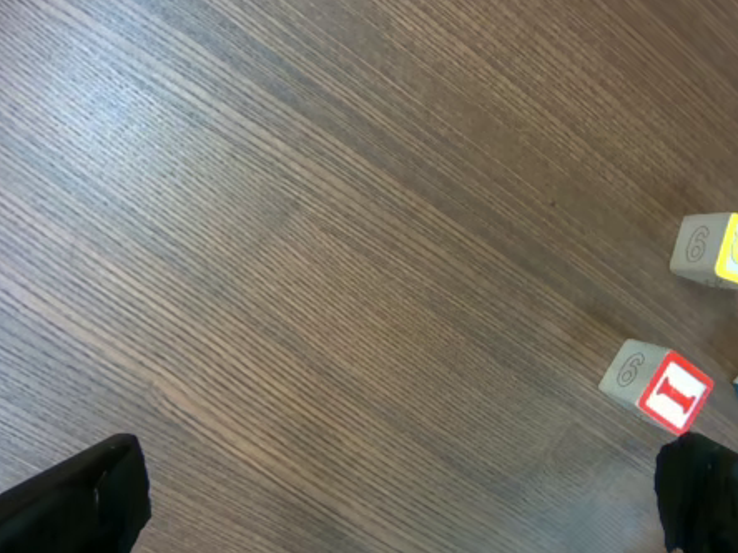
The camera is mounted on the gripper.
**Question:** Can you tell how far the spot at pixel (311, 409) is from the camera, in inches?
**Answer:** Estimated at 9.3 inches.

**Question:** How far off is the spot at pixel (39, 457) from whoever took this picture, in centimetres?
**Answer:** 22.2 centimetres from the camera.

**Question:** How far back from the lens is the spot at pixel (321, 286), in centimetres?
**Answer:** 23.4 centimetres from the camera.

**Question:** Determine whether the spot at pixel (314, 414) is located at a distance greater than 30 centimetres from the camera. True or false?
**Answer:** false

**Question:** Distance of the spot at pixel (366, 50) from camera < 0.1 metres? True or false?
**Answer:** false

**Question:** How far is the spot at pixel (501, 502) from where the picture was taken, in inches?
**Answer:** That's 9.8 inches.

